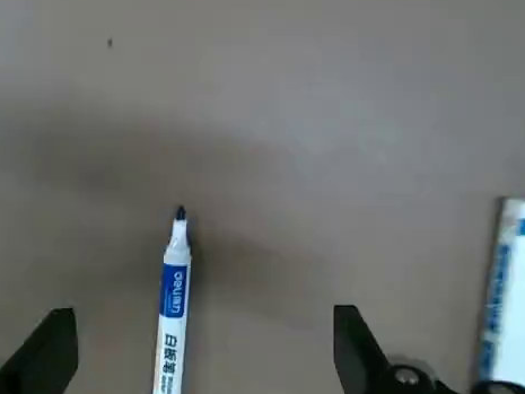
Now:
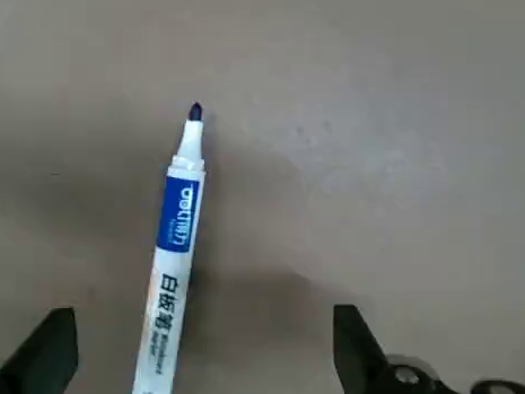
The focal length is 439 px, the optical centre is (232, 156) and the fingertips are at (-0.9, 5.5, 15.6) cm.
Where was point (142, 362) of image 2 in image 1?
out of view
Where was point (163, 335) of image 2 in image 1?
[169, 378]
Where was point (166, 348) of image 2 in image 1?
[172, 386]
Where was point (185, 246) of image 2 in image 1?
[180, 313]
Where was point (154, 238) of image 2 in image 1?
[157, 306]
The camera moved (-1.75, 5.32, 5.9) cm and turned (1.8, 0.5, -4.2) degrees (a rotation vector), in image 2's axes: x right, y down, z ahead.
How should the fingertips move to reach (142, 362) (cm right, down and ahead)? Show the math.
In image 1: out of view, so can't triangulate
Estimated depth: about 17.0 cm
Right of the camera = (x - centre x) * depth / focal length = (142 - 232) * 17.0 / 439 = -3.5 cm
Down from the camera = (y - centre y) * depth / focal length = (362 - 156) * 17.0 / 439 = 8.0 cm
From the fingertips = (right, down, depth) - fingertips = (-3.5, 8.0, 17.0) - (-0.9, 5.5, 15.6) = (-2.6, 2.5, 1.4) cm
Between the fingers? no
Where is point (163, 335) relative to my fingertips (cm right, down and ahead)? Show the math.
In image 1: (169, 378)
Lens distortion: small
With the camera's turn undone = (169, 378) rotated by (-1.8, -0.5, 4.2) degrees = (147, 390)
Disparity in y = 390 - 335 = 55 px
Pixels from centre = 390 - 156 = 234 px
Depth = (focal length * move down - pixels from centre * move ahead) / disparity = (439 * 5.32 - 234 * 5.9) / 55 = (2335.48 - 1380.6) / 55 = 954.88 / 55 = 17.4 cm
Right of the camera = (x - centre x) * depth / focal length = (163 - 232) * 17.4 / 439 = -2.7 cm
Down from the camera = (y - centre y) * depth / focal length = (335 - 156) * 17.4 / 439 = 7.1 cm
From the fingertips = (right, down, depth) - fingertips = (-2.7, 7.1, 17.4) - (-0.9, 5.5, 15.6) = (-1.8, 1.6, 1.8) cm
Between the fingers? no
